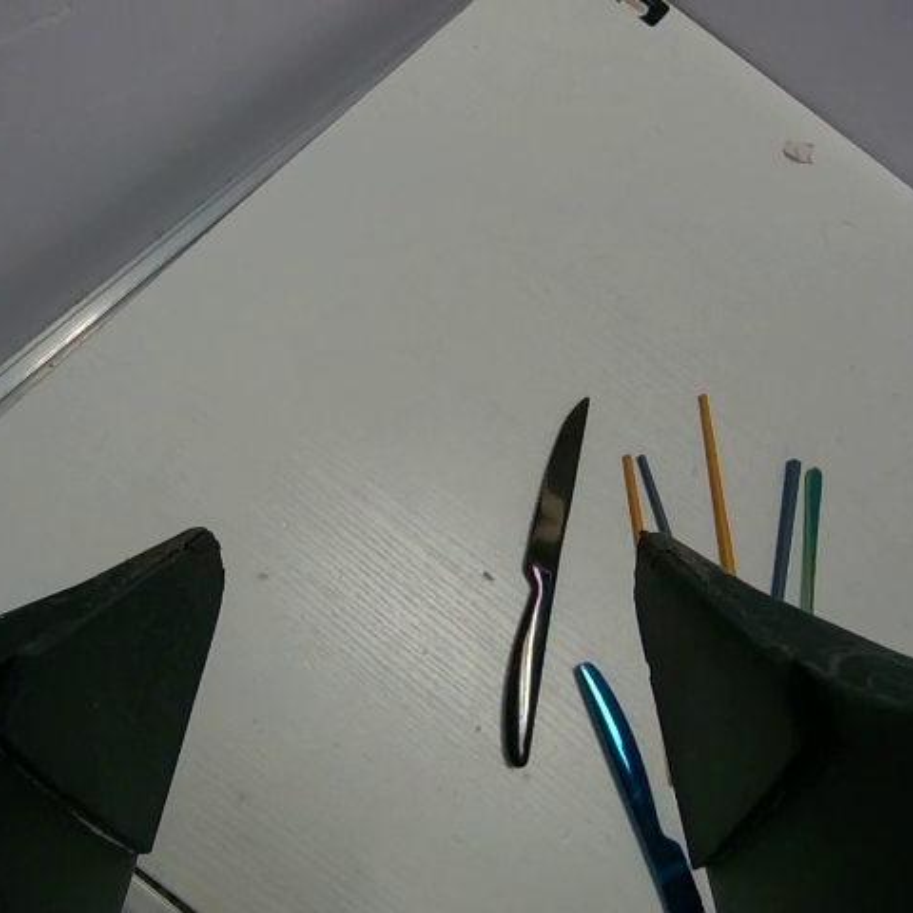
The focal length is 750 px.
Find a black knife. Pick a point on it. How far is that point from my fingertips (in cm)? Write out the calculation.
Where the fingertips would meet: pixel (424, 547), depth: about 14.9 cm
Black knife: pixel (548, 524), depth: about 42.9 cm
Forward = object depth - fingertip depth = 42.9 - 14.9 = 28.0 cm
Right of the fingertips: about 6.1 cm
Down from the fingertips: about 1.8 cm
Total distance = sqrt(forward^2 + right^2 + down^2) = sqrt(28.0^2 + 6.1^2 + 1.8^2) = 28.7 cm
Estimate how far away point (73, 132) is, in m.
0.369
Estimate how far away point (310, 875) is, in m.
0.346
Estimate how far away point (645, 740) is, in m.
0.404
